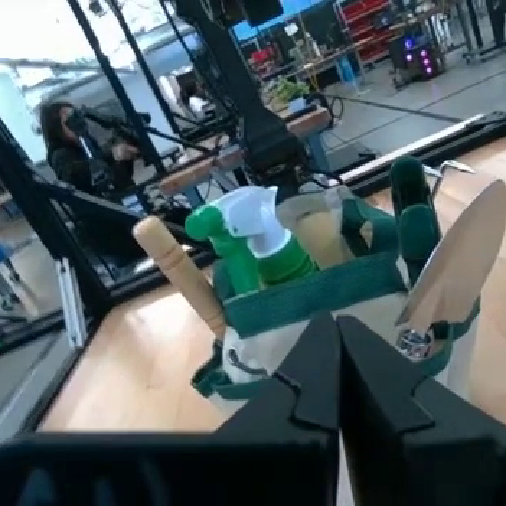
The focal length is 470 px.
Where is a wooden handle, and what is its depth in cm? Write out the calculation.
Position in the image: (154, 237)
Endpoints: (142, 222), (225, 326)
Size in the image = sqrt((225 - 142)^2 + (326 - 222)^2) = 133 px
Physical size: about 7.9 cm
Depth = focal length * physical size / size in the image = 470 * 7.9 / 133 = 27.9 cm
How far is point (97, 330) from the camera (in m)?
0.72
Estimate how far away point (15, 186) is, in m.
0.70
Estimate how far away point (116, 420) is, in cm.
46.5
